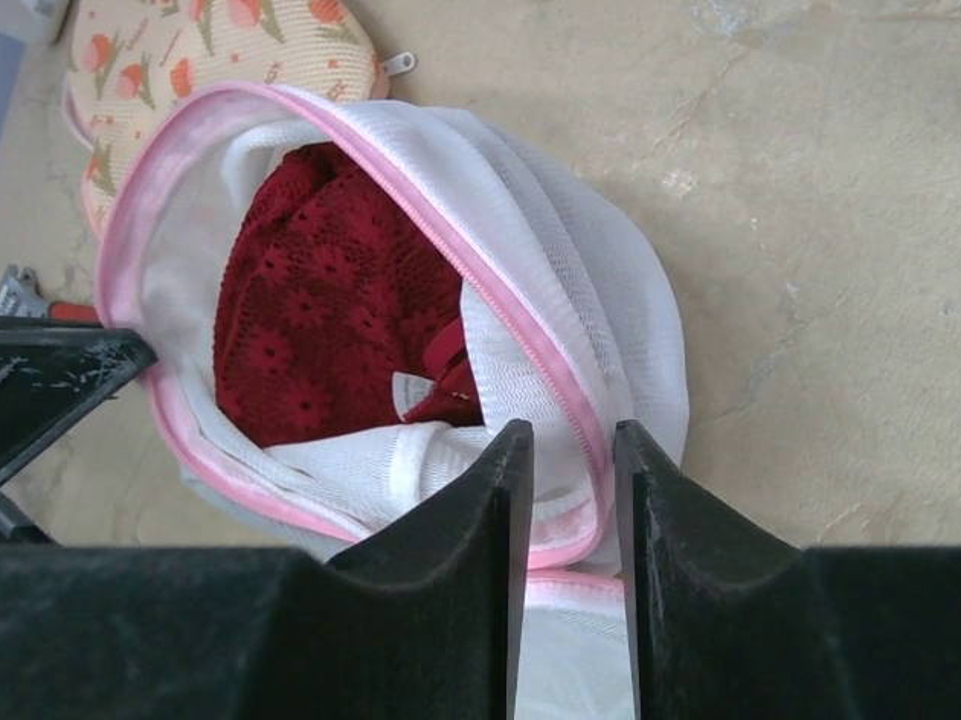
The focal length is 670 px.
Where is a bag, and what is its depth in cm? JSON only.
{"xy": [574, 337], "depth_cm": 14.4}
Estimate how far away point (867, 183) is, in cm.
21.1
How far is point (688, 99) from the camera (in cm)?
24.5
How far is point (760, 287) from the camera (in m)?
0.224
